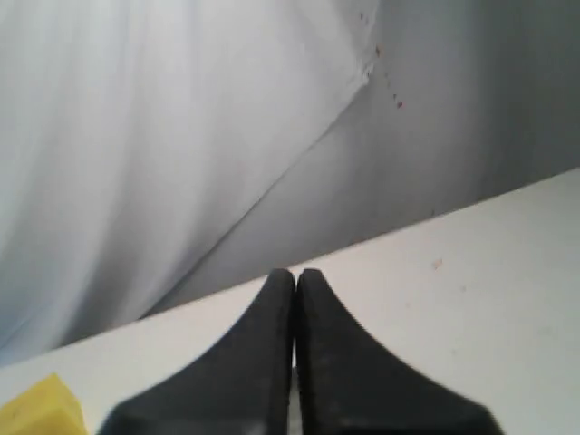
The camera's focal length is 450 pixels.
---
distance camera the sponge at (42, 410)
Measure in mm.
512 millimetres.
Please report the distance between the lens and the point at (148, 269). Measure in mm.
911 millimetres.
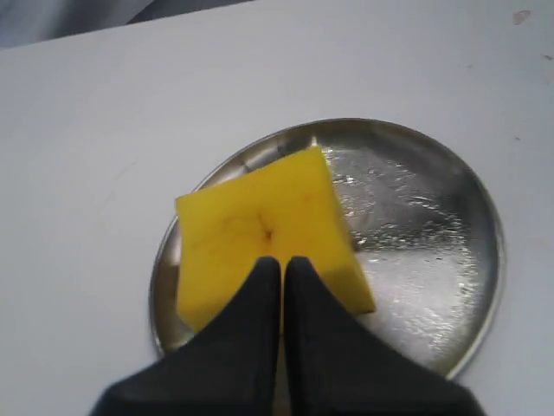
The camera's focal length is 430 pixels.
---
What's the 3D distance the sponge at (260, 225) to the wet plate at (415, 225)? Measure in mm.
121 millimetres.
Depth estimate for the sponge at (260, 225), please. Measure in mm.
288 millimetres.
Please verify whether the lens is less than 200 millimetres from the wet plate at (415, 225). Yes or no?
No.
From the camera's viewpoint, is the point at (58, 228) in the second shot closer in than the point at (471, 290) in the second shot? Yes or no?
No.
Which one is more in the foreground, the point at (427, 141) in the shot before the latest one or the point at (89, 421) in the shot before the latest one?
The point at (89, 421) in the shot before the latest one.
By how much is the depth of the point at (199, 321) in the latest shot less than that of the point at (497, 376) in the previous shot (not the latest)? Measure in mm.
112 millimetres.
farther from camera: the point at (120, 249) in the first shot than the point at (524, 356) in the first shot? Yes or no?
Yes.
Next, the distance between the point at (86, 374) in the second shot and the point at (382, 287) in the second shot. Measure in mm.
236 millimetres.
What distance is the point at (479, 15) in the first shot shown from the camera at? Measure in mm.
806 millimetres.
